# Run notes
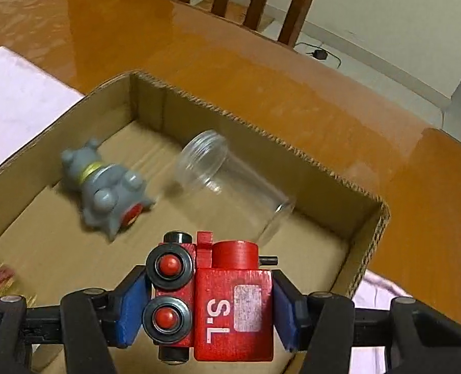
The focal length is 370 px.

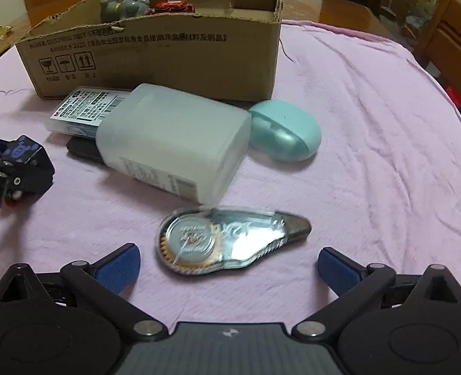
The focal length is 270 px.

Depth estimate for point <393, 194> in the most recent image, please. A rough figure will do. 7 inches
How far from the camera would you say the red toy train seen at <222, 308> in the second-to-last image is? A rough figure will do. 5 inches
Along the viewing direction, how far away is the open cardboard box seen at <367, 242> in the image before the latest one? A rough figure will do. 10 inches
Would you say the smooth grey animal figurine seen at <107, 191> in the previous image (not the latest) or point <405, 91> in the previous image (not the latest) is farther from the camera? point <405, 91> in the previous image (not the latest)
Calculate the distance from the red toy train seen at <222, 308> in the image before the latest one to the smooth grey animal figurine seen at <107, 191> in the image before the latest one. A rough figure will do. 7 inches
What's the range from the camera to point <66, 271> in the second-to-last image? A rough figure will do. 10 inches
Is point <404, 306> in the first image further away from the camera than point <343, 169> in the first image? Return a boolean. false
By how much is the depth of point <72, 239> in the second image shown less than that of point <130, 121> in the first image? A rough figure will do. 8 inches
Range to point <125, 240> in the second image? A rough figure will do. 6 inches
